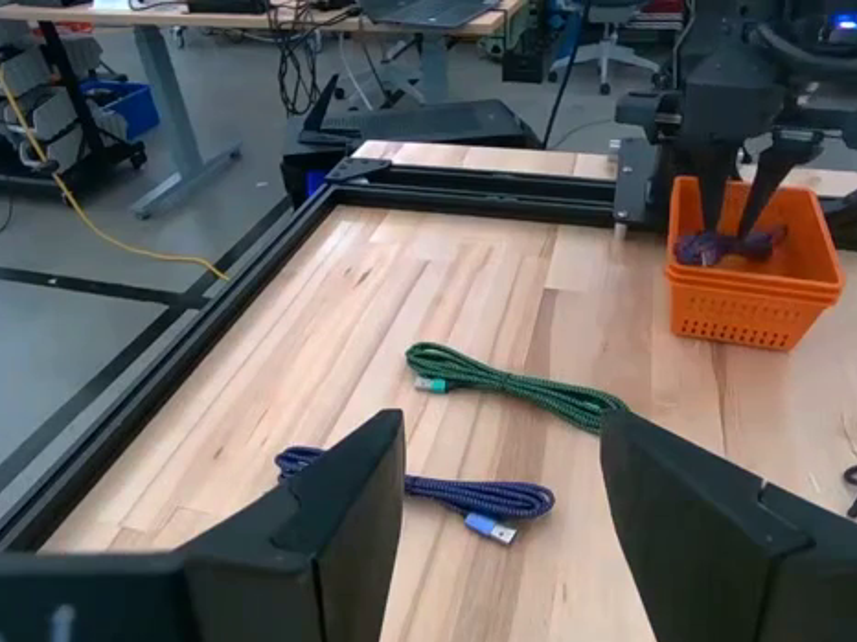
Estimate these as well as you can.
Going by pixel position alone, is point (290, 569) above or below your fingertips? Below.
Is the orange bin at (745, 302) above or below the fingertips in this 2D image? Above.
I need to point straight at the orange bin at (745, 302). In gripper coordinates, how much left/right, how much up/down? 0.202 meters right and 0.069 meters down.
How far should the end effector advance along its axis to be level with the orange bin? 0.321 meters.
